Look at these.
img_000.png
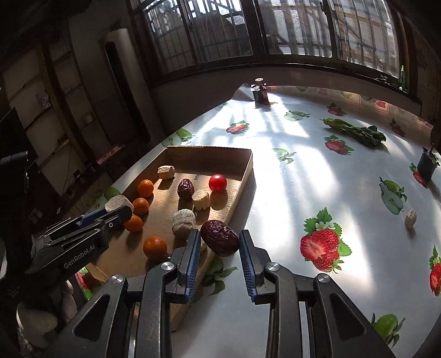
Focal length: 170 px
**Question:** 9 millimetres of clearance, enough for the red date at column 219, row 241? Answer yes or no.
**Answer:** no

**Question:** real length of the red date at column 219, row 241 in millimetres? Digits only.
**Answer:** 31

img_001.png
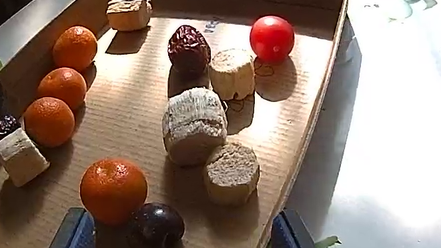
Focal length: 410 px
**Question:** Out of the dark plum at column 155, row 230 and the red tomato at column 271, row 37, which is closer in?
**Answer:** dark plum

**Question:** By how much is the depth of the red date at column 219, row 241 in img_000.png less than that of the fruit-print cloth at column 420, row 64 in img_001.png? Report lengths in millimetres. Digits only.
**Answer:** 125

